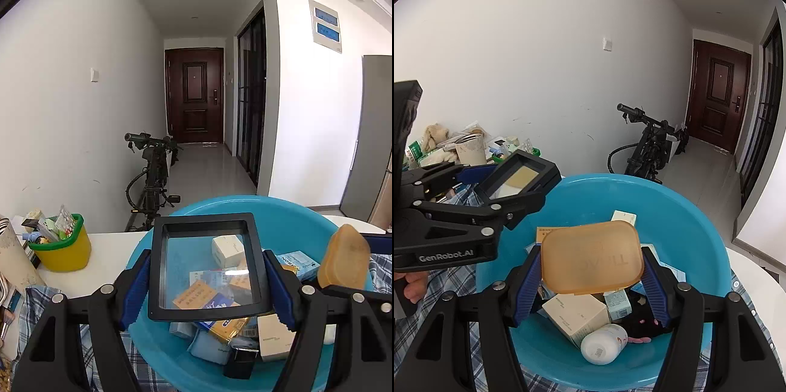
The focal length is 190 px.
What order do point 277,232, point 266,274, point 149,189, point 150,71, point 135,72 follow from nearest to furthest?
point 266,274 < point 277,232 < point 149,189 < point 135,72 < point 150,71

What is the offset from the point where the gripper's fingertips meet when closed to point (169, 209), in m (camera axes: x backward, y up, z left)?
(-1.725, -0.097, 0.271)

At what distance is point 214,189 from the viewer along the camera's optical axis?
87.79 inches

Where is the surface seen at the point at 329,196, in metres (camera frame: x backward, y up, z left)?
(-1.578, 0.009, -1.398)

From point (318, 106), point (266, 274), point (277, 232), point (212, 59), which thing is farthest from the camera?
point (212, 59)

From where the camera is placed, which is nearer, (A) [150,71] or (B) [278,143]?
(B) [278,143]

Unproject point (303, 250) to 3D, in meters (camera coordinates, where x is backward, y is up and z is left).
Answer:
(-0.298, -0.103, -0.202)

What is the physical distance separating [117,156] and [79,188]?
1.911ft

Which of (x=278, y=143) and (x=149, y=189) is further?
(x=278, y=143)

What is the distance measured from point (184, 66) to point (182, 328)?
4.185 meters

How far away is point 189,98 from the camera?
3.564 m

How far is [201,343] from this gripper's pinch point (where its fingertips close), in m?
0.146

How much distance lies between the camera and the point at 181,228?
127 millimetres

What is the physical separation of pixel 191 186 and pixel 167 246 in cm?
218.2

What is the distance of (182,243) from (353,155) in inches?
80.23

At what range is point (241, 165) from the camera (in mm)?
2871

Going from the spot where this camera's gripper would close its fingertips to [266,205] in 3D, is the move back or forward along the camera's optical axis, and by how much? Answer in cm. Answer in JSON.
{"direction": "forward", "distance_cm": 20.8}

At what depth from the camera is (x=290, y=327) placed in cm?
5.7

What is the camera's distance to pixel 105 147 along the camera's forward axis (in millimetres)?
1171

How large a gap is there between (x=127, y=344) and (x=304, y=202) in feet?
6.106

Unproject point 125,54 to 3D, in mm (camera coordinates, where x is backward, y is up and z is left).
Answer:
(-1246, 1316, 673)

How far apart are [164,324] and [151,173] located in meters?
0.873

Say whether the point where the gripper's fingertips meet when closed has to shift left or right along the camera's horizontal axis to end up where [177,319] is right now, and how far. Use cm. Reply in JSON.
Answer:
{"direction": "left", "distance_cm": 1.9}

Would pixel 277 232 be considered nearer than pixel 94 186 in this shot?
Yes

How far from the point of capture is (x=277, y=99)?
1.205 meters

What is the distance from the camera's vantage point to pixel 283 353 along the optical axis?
0.131m

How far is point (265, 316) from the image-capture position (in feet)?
0.595
